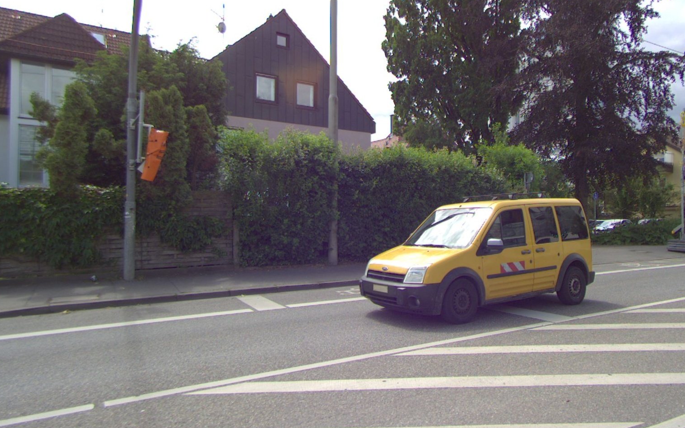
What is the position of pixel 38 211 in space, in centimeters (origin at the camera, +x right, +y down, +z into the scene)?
(-639, -5, 945)

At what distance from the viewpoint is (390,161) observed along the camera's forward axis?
1301 centimetres

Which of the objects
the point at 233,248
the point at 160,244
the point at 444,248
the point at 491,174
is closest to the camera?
the point at 444,248

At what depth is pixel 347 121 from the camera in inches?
983

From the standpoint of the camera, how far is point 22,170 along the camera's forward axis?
19.3 m

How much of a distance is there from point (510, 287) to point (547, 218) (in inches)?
53.8

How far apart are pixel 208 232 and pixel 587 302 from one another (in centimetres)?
850

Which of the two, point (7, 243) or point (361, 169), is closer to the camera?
point (7, 243)

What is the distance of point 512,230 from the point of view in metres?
7.54

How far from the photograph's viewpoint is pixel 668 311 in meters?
6.58

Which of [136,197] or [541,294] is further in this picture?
[136,197]

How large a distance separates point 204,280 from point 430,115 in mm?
25621

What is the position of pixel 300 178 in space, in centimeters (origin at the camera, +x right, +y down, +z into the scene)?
(-112, -93, 1187)

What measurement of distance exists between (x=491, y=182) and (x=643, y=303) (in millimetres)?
8502

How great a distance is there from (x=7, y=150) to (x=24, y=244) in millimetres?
10259

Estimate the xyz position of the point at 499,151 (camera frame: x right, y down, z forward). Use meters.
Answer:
(6.23, -2.40, 17.61)

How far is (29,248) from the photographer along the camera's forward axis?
9470 mm

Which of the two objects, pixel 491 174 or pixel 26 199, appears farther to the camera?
pixel 491 174

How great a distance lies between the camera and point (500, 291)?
665 cm

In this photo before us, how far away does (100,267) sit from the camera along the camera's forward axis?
10226 mm

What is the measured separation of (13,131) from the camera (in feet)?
56.1

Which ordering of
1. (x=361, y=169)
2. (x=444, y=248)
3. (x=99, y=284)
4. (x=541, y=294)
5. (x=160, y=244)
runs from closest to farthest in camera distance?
(x=444, y=248), (x=541, y=294), (x=99, y=284), (x=160, y=244), (x=361, y=169)

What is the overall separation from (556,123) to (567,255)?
20.6 m
